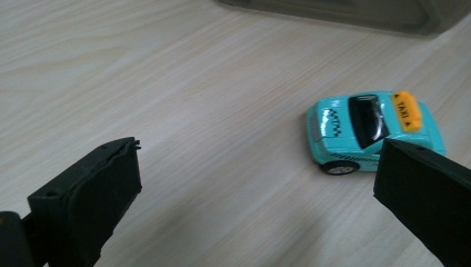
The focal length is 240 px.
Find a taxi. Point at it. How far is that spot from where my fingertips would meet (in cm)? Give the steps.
Where the fingertips would meet: pixel (256, 149), depth ≈ 11.4 cm
Taxi: pixel (369, 130), depth ≈ 11.3 cm
Forward = object depth - fingertip depth = 11.3 - 11.4 = -0.1 cm
Right of the fingertips ≈ 5.3 cm
Down from the fingertips ≈ -0.9 cm
Distance = √(forward² + right² + down²) = √((-0.1)² + 5.3² + (-0.9)²) = 5.4 cm
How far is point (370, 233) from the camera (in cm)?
11.8
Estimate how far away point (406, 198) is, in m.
0.074
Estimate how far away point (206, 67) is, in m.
0.159
